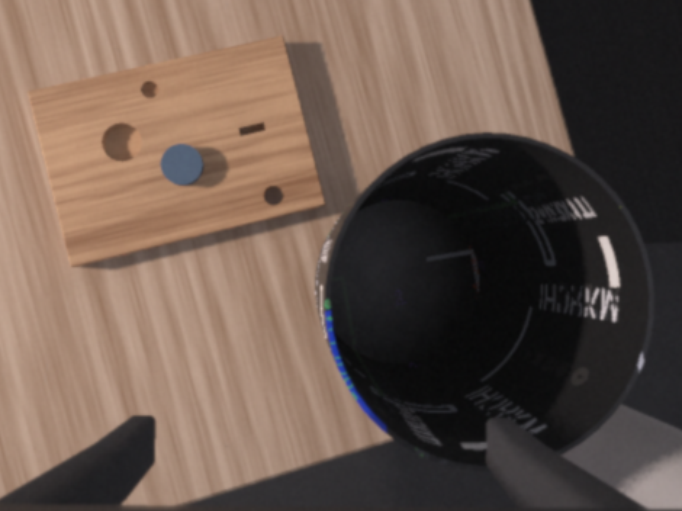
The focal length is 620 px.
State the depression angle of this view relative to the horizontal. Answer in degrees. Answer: 84
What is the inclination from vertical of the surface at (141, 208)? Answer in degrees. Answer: 90
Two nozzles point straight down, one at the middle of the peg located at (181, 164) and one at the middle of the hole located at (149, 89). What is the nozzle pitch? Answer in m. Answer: 0.040
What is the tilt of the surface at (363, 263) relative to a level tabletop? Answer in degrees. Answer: 0
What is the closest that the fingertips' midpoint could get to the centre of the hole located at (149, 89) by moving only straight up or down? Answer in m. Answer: 0.142
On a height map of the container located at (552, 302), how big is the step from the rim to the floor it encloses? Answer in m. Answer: 0.135
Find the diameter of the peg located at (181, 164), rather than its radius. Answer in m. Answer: 0.019
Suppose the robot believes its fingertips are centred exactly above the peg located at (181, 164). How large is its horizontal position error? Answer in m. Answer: 0.102
